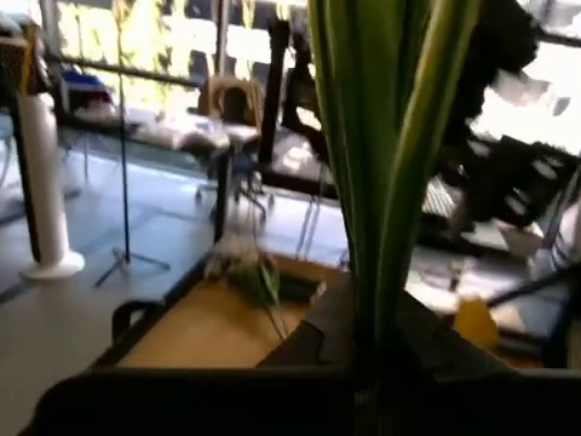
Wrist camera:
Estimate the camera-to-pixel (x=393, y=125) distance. Depth: 7.8 cm.
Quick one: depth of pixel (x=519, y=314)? 83.6 cm from the camera.
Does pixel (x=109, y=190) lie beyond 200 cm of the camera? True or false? true
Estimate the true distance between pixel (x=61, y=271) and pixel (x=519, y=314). They're about 233.1 cm apart.
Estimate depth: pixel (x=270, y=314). It's about 77.3 cm away.
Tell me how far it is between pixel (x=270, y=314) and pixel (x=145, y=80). About 334.6 cm.
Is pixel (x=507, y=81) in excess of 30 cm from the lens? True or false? false
